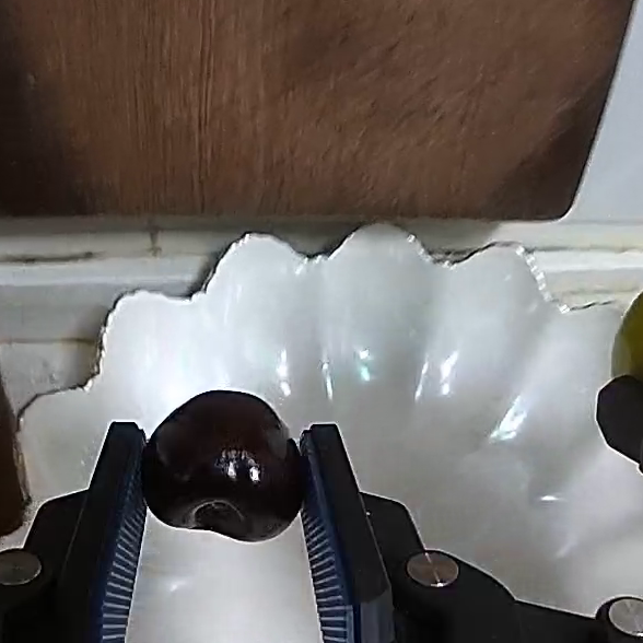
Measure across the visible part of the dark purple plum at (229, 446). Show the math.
Actual span ~ 2.6 cm
Edge pixels: (211, 532), (241, 392)
Apparent span = sqrt((241 - 211)**2 + (532 - 392)**2) = 143 px
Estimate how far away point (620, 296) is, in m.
0.336
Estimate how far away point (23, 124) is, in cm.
24.2
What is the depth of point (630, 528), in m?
0.235
